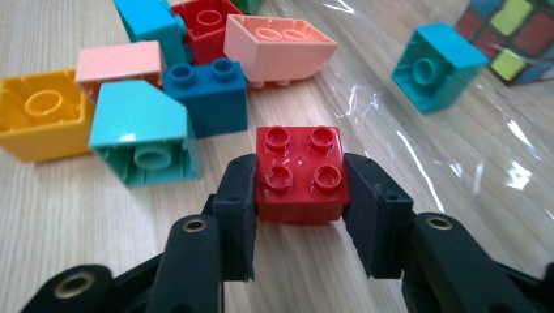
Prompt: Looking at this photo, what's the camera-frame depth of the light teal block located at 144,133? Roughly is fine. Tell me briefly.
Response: Somewhere near 10 cm.

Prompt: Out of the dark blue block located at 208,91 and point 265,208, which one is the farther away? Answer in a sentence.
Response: My answer is the dark blue block located at 208,91.

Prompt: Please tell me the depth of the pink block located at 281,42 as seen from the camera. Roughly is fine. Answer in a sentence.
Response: It's about 12 cm away.

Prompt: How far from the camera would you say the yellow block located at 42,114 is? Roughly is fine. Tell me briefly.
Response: About 11 cm from the camera.

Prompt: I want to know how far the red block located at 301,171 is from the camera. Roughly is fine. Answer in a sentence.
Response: It's roughly 9 cm from the lens.

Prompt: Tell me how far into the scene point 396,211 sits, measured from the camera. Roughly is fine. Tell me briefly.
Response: Roughly 7 cm from the viewpoint.

